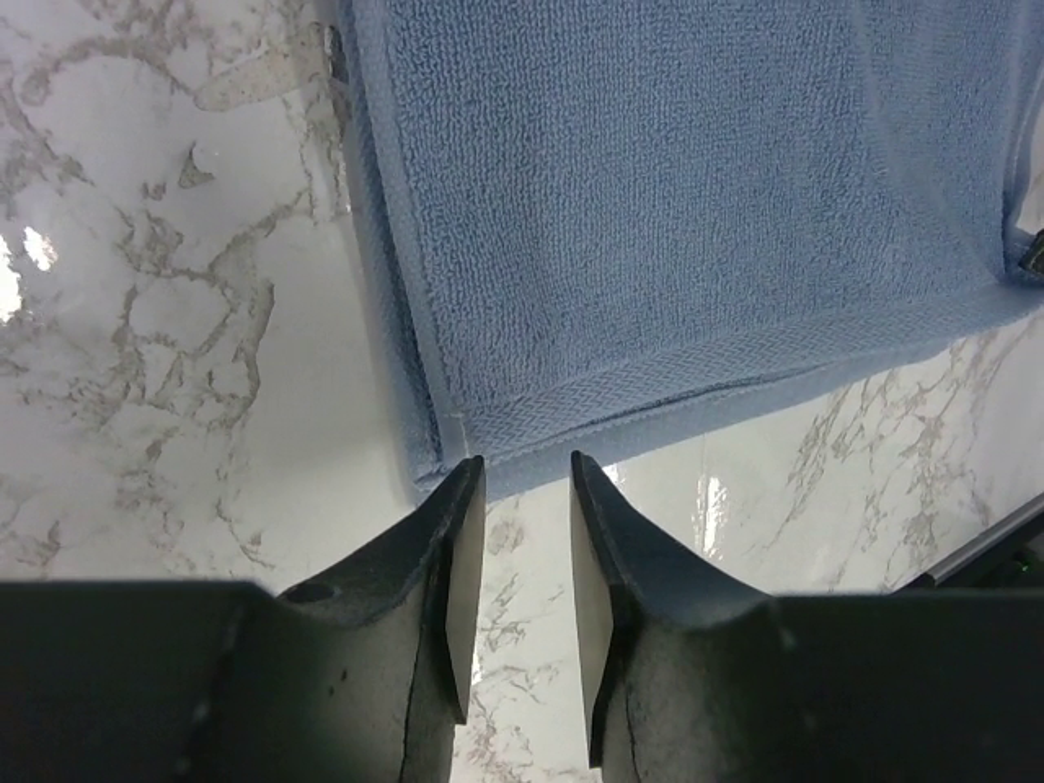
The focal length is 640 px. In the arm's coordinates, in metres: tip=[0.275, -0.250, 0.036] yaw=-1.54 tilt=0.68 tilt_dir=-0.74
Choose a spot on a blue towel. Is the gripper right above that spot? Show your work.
Blue towel: pixel (654, 224)
Where the gripper would land: (494, 446)
Error right in the picture ≈ 0.048 m
Error up in the picture ≈ 0.052 m
Picture right, in the arm's axes = (cos(yaw), sin(yaw)) = (cos(-1.54), sin(-1.54)) = (0.031, -1.000)
Picture up, in the arm's axes = (-sin(yaw), cos(yaw)) = (1.000, 0.031)
Move = error right × picture right + error up × picture up = 0.048 × (0.031, -1.000) + 0.052 × (1.000, 0.031) = (0.053, -0.046) m
Goal = tip + move = (0.275, -0.250) + (0.053, -0.046) = (0.328, -0.296) m
Length of the move = √(0.053² + (-0.046)²) = 0.070 m
Lined up (within 0.02 m)? 0.070 ≥ 0.02, so no
